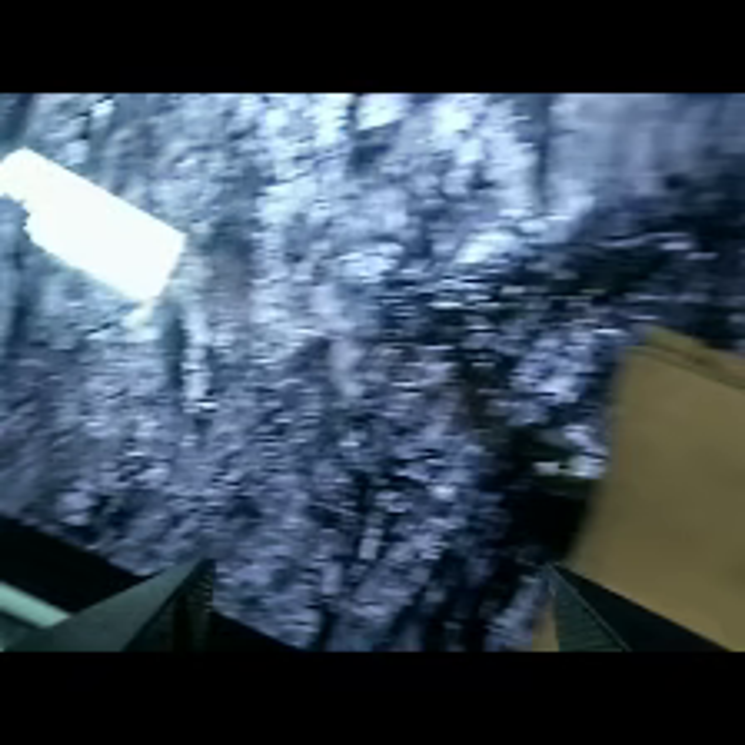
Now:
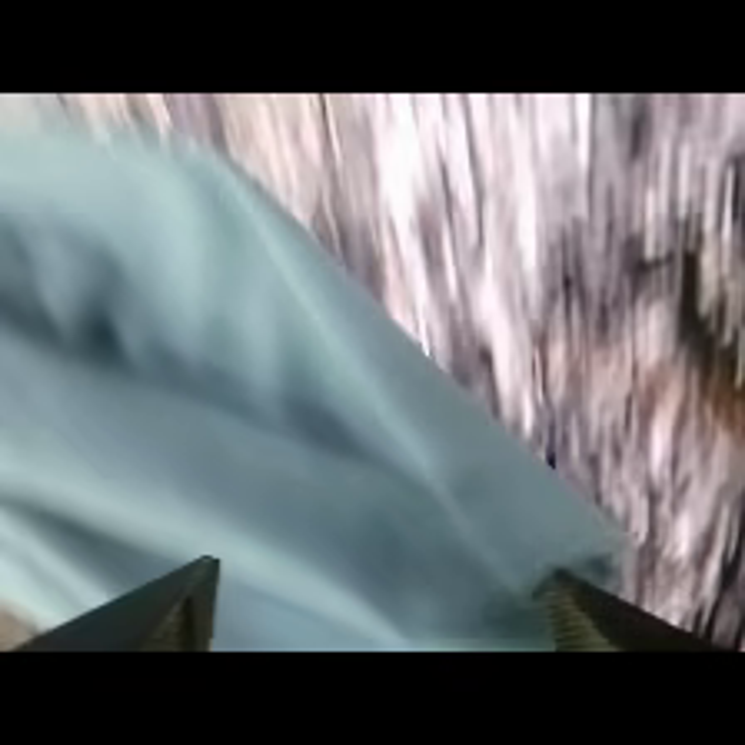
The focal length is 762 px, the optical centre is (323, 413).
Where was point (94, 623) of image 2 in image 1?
on the gripper
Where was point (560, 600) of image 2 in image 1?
on the gripper
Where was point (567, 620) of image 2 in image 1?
on the gripper
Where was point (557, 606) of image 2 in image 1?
on the gripper
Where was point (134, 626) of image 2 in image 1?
on the gripper
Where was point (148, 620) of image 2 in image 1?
on the gripper
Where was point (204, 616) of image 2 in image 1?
on the gripper
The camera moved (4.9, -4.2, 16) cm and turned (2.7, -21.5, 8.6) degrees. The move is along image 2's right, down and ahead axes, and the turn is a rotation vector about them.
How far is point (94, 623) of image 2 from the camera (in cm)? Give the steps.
In image 1: it moves with the camera, so can't triangulate
Estimated depth ≈ 12.4 cm
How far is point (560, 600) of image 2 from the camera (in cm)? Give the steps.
In image 1: it moves with the camera, so can't triangulate
Estimated depth ≈ 15.2 cm
